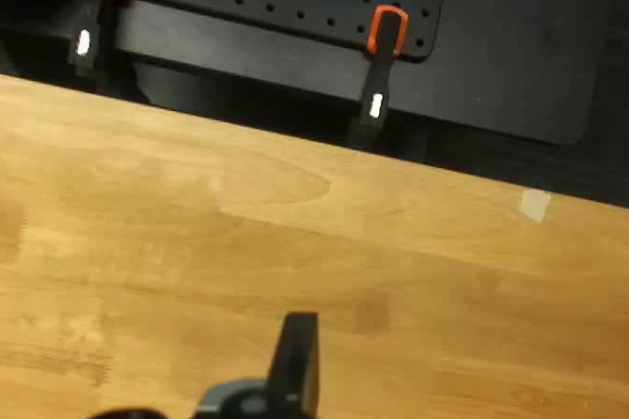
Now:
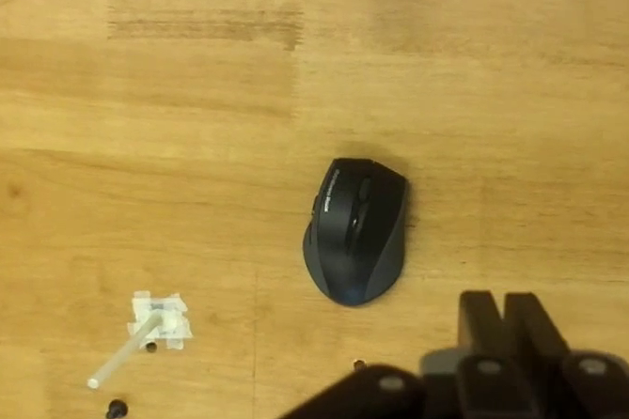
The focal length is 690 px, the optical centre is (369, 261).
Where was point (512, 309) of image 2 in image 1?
on the gripper
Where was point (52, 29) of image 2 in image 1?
out of view
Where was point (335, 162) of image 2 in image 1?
out of view
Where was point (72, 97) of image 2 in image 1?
out of view
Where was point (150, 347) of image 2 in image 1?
out of view
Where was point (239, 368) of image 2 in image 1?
out of view
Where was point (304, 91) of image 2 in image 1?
out of view
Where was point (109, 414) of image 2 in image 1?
out of view
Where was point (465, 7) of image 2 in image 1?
[249, 370]
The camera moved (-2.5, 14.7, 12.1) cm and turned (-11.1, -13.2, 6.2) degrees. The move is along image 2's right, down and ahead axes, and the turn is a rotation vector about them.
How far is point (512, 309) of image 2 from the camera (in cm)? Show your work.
Match in image 1: it moves with the camera, so can't triangulate
Depth by eye ~ 16.3 cm
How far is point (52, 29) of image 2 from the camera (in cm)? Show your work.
Match in image 1: out of view, so can't triangulate
Depth by eye ~ 48.0 cm
